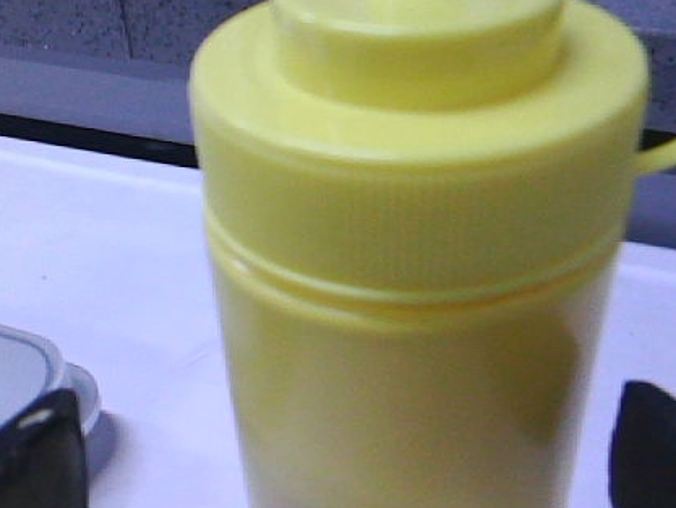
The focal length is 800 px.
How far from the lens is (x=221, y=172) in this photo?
0.313 feet

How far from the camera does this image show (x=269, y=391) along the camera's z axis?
0.111m

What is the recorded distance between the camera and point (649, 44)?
0.288 meters

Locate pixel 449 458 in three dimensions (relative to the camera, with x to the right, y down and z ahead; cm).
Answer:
(1.5, 2.8, 10.9)

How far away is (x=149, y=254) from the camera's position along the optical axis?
0.353 metres

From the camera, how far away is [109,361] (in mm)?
301

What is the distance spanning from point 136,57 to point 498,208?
320mm

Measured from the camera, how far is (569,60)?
0.101 meters

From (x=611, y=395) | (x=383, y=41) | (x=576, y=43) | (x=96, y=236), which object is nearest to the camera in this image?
(x=383, y=41)

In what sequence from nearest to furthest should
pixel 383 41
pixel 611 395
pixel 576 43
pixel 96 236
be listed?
1. pixel 383 41
2. pixel 576 43
3. pixel 611 395
4. pixel 96 236

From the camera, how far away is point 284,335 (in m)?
0.101

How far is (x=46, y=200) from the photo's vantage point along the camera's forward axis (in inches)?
15.44

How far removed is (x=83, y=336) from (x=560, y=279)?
25.2 centimetres

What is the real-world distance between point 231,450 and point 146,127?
0.211 metres

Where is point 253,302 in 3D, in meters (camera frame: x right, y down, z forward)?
(-0.011, 0.006, 0.101)

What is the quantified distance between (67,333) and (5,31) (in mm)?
167

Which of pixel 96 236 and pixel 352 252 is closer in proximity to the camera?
pixel 352 252

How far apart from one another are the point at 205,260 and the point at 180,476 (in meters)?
0.112

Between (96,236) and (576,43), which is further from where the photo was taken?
(96,236)

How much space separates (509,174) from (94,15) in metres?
0.325

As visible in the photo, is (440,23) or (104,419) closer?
(440,23)

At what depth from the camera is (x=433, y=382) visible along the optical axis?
0.325 ft

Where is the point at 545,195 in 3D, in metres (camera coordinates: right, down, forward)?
(0.023, -0.006, 0.087)
